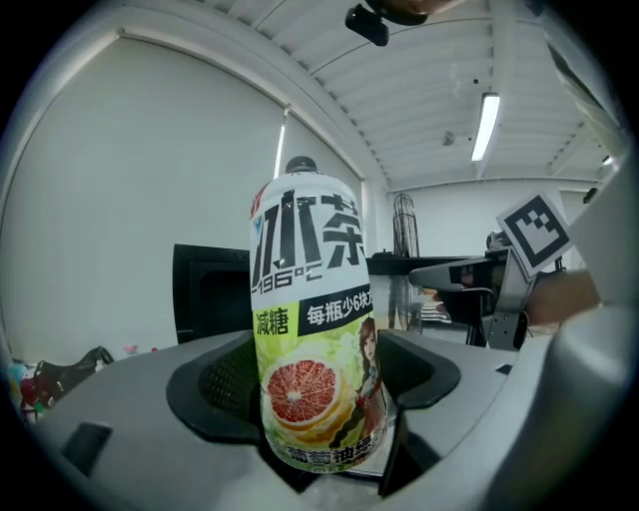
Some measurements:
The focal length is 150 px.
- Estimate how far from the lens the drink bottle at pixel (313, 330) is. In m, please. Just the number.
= 0.072
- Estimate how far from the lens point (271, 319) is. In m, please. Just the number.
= 0.078
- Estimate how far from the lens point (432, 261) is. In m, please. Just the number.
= 0.306
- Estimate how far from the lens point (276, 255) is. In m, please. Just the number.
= 0.085
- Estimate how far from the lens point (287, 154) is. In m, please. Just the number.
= 1.230
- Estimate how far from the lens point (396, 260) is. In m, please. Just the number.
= 0.344
